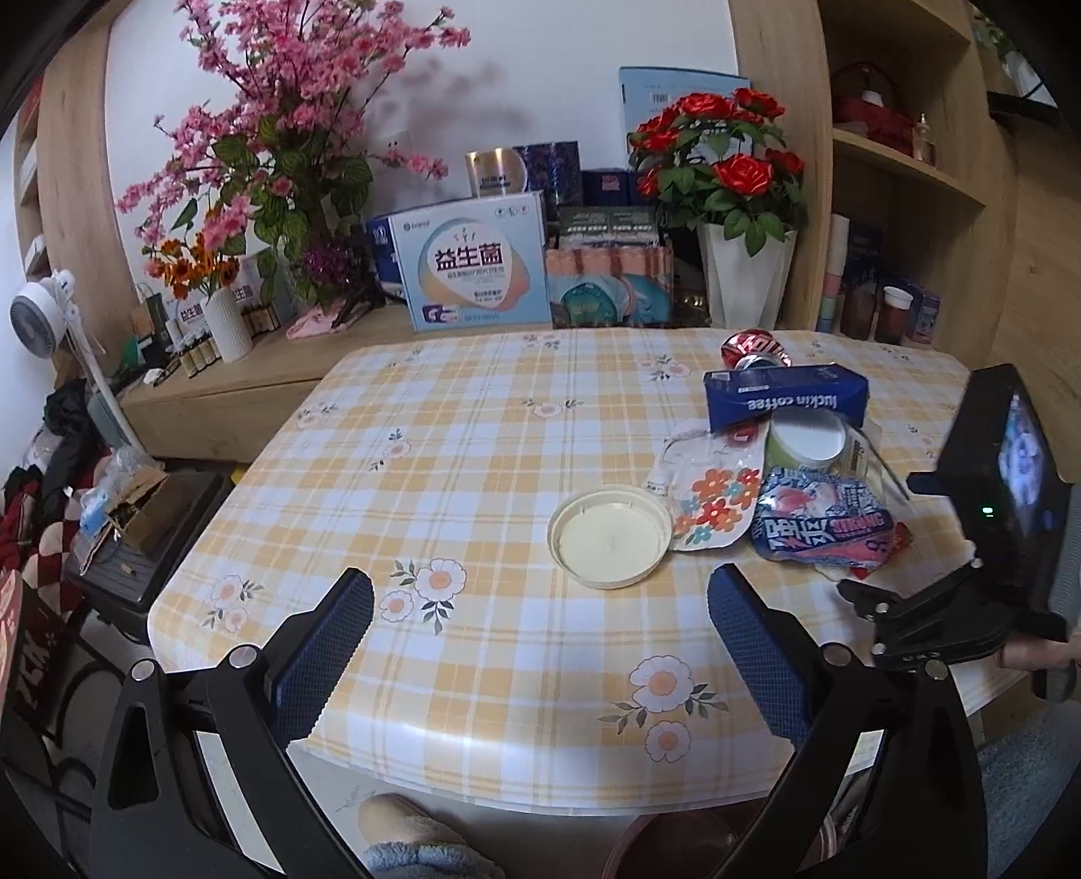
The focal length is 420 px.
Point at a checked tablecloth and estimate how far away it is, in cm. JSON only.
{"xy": [473, 440], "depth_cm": 42.3}
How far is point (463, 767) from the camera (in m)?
0.190
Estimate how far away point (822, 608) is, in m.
0.230
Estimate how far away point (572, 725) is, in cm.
20.2
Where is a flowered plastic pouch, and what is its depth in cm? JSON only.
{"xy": [713, 504], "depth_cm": 28.7}
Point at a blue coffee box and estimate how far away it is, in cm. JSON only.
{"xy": [784, 396], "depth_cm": 28.8}
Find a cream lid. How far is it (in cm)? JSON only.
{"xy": [610, 535], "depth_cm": 31.0}
